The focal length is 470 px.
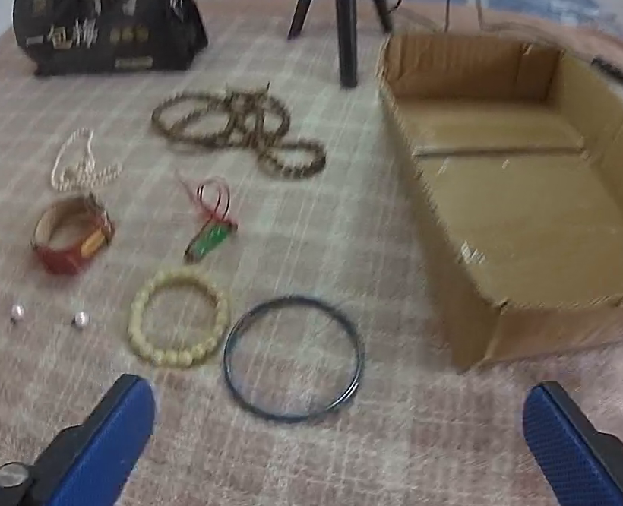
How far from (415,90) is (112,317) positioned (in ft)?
0.944

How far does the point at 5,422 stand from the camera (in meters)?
0.204

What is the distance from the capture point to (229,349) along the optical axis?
232 millimetres

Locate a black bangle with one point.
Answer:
[292,358]

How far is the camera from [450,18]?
51.8 cm

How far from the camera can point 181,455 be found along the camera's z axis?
0.197 meters

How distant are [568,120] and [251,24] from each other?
377mm

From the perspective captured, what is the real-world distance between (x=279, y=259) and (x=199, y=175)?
10.1 centimetres

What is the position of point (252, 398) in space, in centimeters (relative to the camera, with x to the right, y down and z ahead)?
(-2.8, 6.9, 21.5)

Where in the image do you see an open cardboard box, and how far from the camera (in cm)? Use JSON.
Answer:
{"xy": [545, 204], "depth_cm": 28.3}

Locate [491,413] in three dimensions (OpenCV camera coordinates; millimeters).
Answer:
(83, 76, 198)

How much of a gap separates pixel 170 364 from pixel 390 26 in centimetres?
43.1

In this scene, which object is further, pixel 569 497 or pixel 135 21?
pixel 135 21

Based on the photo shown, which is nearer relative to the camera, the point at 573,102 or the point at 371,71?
the point at 573,102

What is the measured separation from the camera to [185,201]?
1.005 ft

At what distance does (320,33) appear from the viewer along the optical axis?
0.492 metres

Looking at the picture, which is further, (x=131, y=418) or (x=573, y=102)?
(x=573, y=102)

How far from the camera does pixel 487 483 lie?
17.8 centimetres

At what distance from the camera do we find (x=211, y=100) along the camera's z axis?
1.282 feet
